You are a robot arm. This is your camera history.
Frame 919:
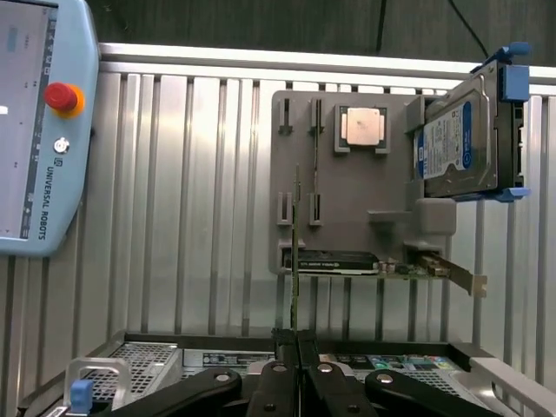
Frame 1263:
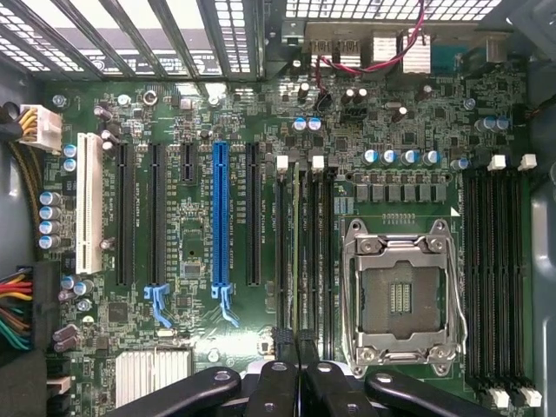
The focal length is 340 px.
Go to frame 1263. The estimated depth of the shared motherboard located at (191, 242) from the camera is 22 cm.
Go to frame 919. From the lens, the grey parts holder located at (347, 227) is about 40 cm away.
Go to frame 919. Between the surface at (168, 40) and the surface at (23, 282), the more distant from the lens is the surface at (168, 40).
